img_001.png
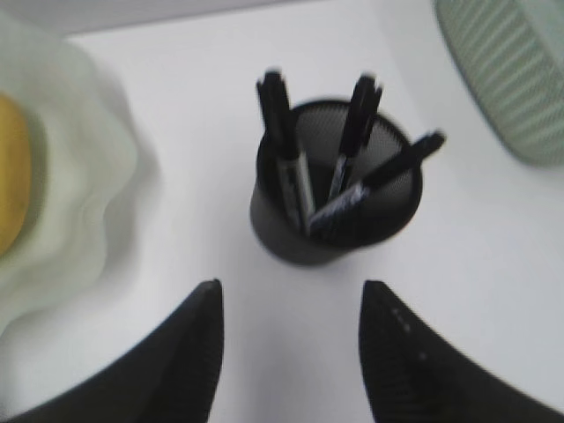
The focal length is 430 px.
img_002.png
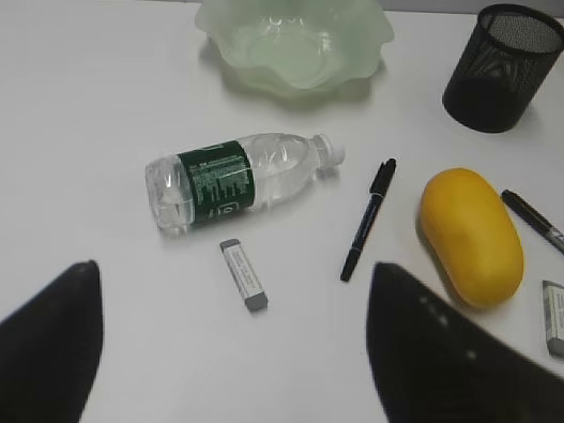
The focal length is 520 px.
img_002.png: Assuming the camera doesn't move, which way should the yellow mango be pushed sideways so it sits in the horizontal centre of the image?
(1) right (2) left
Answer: 2
